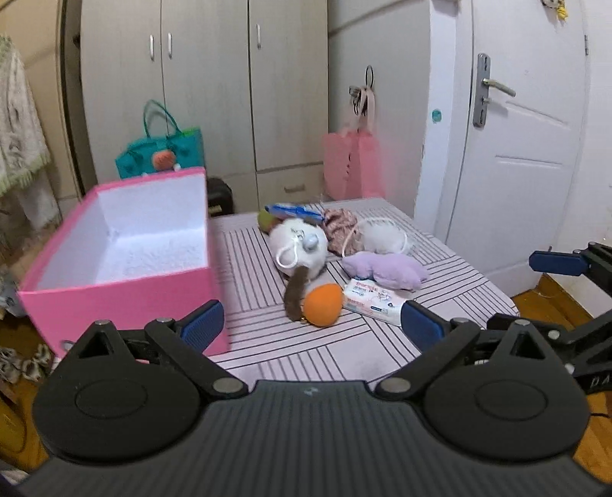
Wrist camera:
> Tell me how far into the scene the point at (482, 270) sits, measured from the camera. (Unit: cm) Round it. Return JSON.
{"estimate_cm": 98}
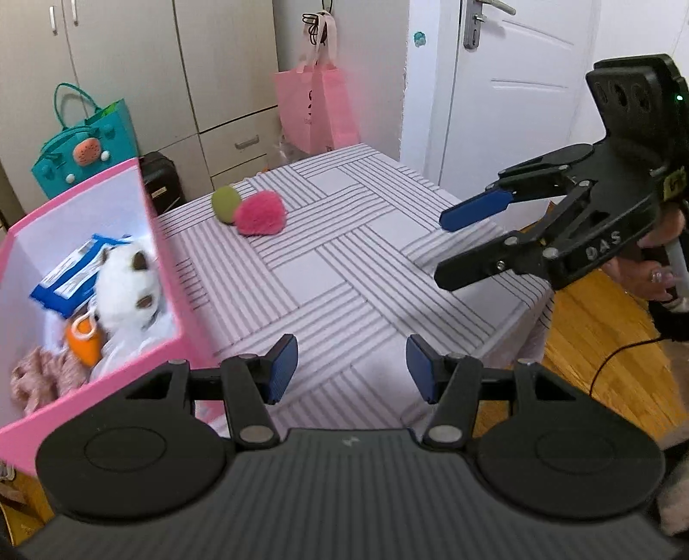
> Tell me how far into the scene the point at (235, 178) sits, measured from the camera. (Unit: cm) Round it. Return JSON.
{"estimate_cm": 118}
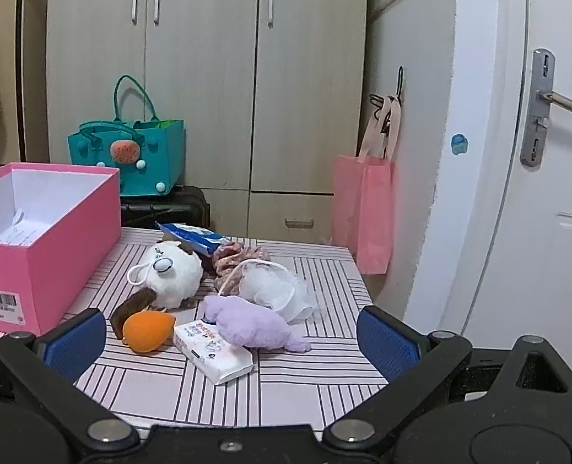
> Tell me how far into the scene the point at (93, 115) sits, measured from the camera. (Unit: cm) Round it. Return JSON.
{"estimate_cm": 118}
